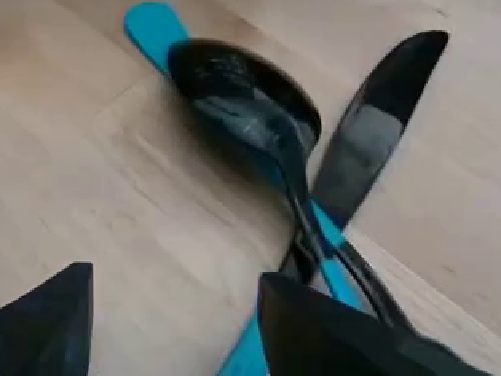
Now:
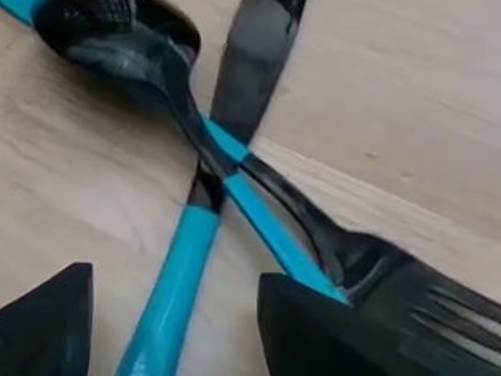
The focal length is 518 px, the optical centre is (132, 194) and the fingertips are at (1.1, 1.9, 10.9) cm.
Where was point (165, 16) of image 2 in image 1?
[286, 90]
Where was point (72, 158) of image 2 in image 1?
[179, 203]
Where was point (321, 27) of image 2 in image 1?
[424, 137]
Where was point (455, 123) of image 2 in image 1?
out of view
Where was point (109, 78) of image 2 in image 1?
[226, 137]
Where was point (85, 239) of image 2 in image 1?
[178, 281]
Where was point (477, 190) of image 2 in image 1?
out of view
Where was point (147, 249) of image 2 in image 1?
[234, 303]
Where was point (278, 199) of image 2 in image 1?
[362, 290]
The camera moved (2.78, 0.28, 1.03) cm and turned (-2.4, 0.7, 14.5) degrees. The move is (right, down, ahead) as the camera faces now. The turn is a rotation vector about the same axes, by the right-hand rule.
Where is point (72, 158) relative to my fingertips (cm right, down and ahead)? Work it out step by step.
Same point in image 1: (179, 203)
Lens distortion: small
Without the rotation = (179, 203) rotated by (2.4, -0.7, -14.5) degrees = (171, 170)
Disparity in x = 171 - 72 = 99 px
Pixels from centre = 171 - 132 = 39 px
Depth = (focal length × move right - pixels from centre × move ahead) / disparity = (518 × 2.78 - 39 × 1.03) / 99 = (1440.04 - 40.17) / 99 = 1399.87 / 99 = 14.1 cm
Right of the camera = (x - centre x) × depth / focal length = (72 - 132) × 14.1 / 518 = -1.6 cm
Down from the camera = (y - centre y) × depth / focal length = (158 - 194) × 14.1 / 518 = -1.0 cm
Offset = (right, down, depth) - fingertips = (-1.6, -1.0, 14.1) - (1.1, 1.9, 10.9) = (-2.7, -2.9, 3.2) cm
Would the fingertips close on that exact spot? no
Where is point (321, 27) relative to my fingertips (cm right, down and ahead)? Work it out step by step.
Same point in image 1: (424, 137)
Lens distortion: small
Without the rotation = (424, 137) rotated by (2.4, -0.7, -14.5) degrees = (392, 45)
Disparity in x = 392 - 321 = 71 px
Pixels from centre = 392 - 132 = 260 px
Depth = (focal length × move right - pixels from centre × move ahead) / disparity = (518 × 2.78 - 260 × 1.03) / 71 = (1440.04 - 267.8) / 71 = 1172.24 / 71 = 16.5 cm
Right of the camera = (x - centre x) × depth / focal length = (321 - 132) × 16.5 / 518 = 6.0 cm
Down from the camera = (y - centre y) × depth / focal length = (27 - 194) × 16.5 / 518 = -5.3 cm
Offset = (right, down, depth) - fingertips = (6.0, -5.3, 16.5) - (1.1, 1.9, 10.9) = (4.9, -7.2, 5.6) cm
Would the fingertips close on that exact spot? no
